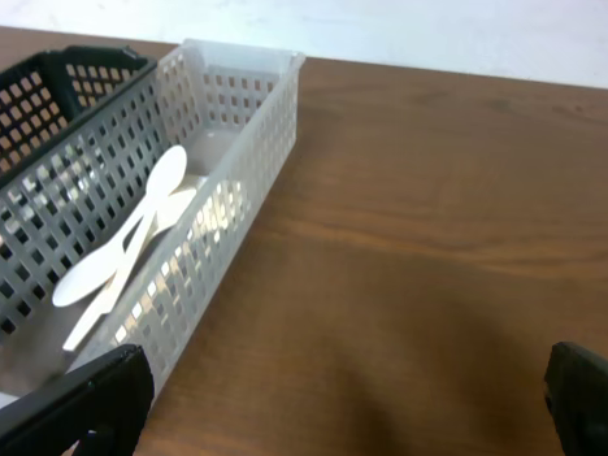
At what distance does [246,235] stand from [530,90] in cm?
41.7

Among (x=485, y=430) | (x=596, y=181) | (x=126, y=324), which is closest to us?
(x=126, y=324)

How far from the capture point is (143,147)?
370mm

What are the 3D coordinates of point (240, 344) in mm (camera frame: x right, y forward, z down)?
(-40, 278, 76)

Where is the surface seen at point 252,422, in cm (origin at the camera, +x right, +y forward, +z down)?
(-2.8, 24.3, 11.1)

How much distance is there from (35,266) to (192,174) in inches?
6.01

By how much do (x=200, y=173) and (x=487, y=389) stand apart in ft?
0.981

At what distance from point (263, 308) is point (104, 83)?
26.8 centimetres

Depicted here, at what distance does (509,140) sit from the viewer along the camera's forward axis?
1.423 ft

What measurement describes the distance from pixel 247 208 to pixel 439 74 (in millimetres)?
365

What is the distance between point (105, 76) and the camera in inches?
15.85

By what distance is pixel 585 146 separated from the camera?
424 mm

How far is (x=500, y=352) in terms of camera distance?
0.866ft

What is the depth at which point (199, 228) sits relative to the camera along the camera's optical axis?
248 millimetres

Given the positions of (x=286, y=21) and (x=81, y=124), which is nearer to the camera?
(x=81, y=124)

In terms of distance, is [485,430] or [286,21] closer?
[485,430]

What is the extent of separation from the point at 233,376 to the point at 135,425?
6.93 inches

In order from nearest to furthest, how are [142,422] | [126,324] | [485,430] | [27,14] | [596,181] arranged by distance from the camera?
[142,422] → [126,324] → [485,430] → [596,181] → [27,14]

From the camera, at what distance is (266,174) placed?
36.0 cm

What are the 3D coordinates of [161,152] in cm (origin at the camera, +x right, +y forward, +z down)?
(-12.9, 39.9, -6.9)

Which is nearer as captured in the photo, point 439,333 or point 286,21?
point 439,333

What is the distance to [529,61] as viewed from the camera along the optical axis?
512 mm

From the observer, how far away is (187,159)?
16.50 inches
